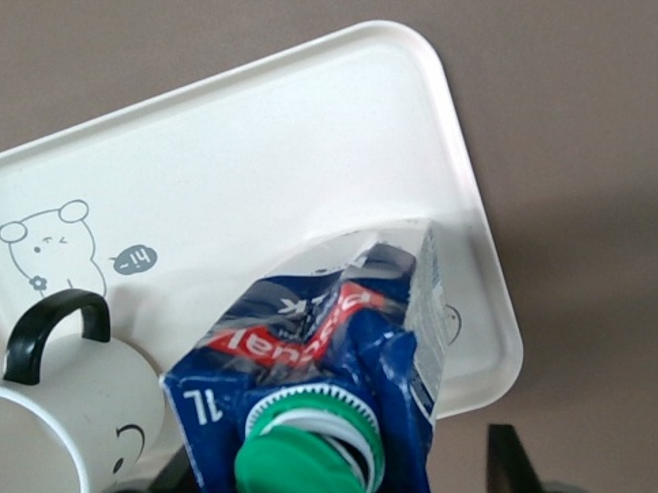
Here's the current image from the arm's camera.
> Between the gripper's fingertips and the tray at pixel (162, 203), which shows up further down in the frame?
The gripper's fingertips are further down in the frame.
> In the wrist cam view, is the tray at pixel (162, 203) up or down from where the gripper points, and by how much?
To line the gripper up with the tray at pixel (162, 203) in its own frame, it must move 0.071 meters up.
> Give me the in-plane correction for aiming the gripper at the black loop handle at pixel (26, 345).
For a straight-on approach to the black loop handle at pixel (26, 345), shift the end effector 0.165 meters left and 0.006 meters up.
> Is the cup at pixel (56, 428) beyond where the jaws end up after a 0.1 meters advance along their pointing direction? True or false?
false
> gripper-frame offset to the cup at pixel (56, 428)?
In the end effector's frame, the offset from the fingertips to the cup at pixel (56, 428) is 0.146 meters left, 0.030 meters down and 0.076 meters forward.
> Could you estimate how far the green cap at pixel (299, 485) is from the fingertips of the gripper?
The green cap at pixel (299, 485) is located 0.062 meters from the end effector's fingertips.
